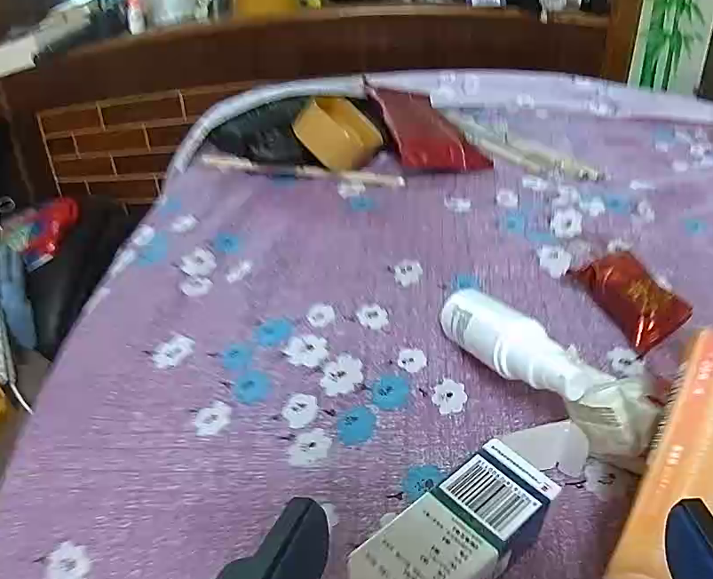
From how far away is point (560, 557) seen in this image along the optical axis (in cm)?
18.7

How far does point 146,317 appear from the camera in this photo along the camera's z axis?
32.7cm

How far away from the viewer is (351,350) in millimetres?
293

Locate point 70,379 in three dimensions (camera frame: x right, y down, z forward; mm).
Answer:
(-174, 46, 291)

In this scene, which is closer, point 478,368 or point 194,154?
point 478,368

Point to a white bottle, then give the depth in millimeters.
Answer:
[508, 345], 234 millimeters

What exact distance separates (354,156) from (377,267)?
5.54 inches

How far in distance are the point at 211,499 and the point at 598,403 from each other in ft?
0.562

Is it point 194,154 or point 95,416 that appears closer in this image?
point 95,416

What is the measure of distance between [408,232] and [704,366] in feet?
0.797

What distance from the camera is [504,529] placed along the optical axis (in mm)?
167

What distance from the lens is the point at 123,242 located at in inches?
39.42

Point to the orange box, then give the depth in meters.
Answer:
(708,465), 0.155 meters

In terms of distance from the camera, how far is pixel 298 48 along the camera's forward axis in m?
0.796

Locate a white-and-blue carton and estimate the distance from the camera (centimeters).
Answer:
(455, 536), 16.8 centimeters

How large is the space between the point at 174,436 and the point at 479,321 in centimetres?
16.1

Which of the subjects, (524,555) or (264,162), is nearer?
(524,555)

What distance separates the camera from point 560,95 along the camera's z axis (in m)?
0.606

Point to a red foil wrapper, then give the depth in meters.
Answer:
(637,301), 0.277 meters

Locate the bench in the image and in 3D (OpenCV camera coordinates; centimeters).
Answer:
[210, 394], at (-7.7, 5.2, 27.4)

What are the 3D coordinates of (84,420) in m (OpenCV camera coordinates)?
(-0.152, 0.063, 0.265)

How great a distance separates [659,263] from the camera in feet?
1.118
